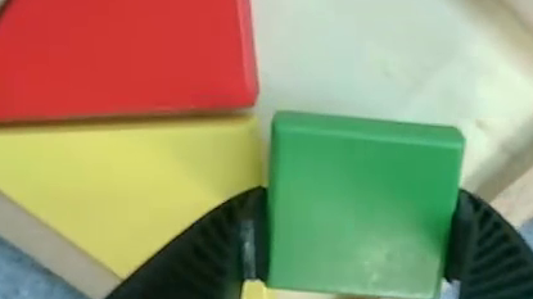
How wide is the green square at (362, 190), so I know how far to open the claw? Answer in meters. 0.035m
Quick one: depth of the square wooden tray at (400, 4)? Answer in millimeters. 119mm
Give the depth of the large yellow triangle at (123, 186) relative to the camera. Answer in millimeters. 124mm
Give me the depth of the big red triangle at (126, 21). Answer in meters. 0.112m
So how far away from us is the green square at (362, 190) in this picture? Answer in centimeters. 10.8cm
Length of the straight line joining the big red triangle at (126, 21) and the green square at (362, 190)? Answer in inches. 2.2in
